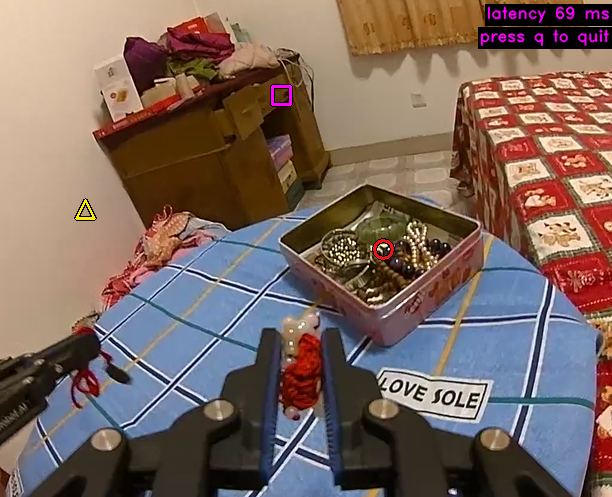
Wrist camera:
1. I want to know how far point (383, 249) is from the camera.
approximately 39 cm
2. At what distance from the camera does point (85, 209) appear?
approximately 128 cm
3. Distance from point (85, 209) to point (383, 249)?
approximately 133 cm
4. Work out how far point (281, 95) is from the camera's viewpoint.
approximately 183 cm
